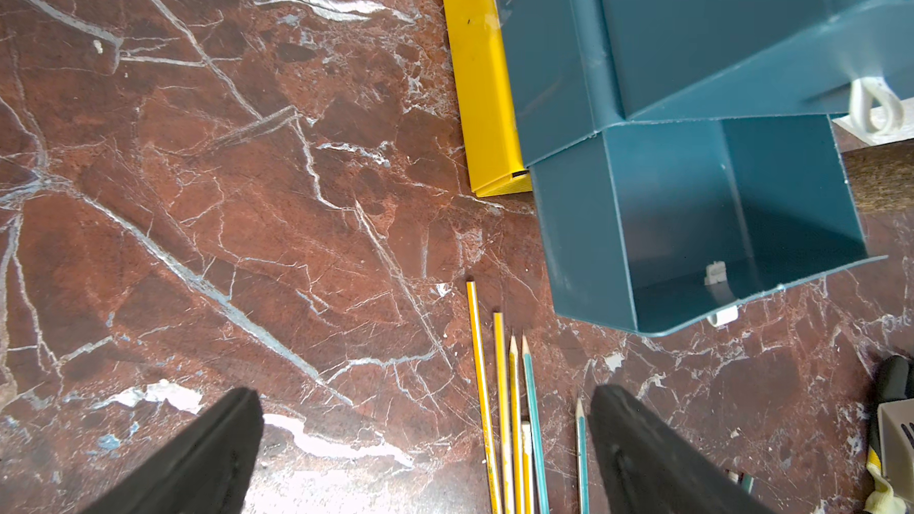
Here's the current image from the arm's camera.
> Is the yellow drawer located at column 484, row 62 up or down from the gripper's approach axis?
Move up.
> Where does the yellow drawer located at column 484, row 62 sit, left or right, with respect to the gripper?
Right, judging by the image.
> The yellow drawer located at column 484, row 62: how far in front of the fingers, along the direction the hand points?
0.193 m forward.
